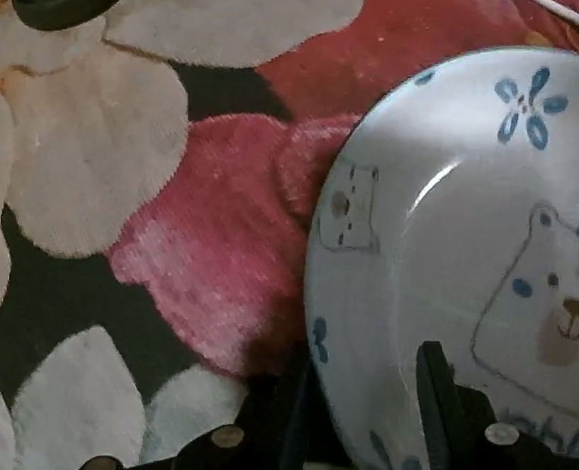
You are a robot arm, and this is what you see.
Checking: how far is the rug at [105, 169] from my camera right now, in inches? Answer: 7 in.
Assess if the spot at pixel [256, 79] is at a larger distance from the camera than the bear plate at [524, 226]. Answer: Yes.
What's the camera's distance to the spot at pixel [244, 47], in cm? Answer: 20 cm.
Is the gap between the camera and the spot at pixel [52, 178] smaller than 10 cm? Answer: No.
